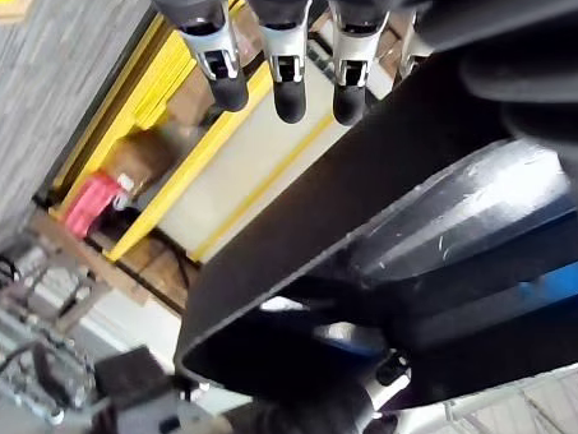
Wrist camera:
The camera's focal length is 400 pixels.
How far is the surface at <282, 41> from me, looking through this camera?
148 millimeters.
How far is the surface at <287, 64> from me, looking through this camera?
160 millimeters.
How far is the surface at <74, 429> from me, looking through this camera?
233 millimeters.
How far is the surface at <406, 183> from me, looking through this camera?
109 millimeters.
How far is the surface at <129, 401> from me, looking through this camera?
224 millimeters.
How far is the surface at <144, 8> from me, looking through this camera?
1665 millimeters.
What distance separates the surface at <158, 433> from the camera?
225 millimeters.
